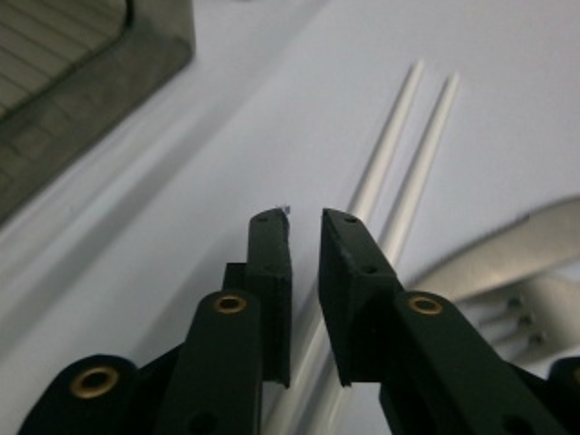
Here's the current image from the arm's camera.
The depth of pixel [240, 238] is 133 mm.
The camera is separated from pixel [55, 280] by 118 mm.
The estimated depth of pixel [160, 256] from the camera is 126 mm.
Relative to the camera, pixel [6, 127] sits at a depth of 104 mm.
Pixel [459, 227] appears at a camera distance of 146 mm.
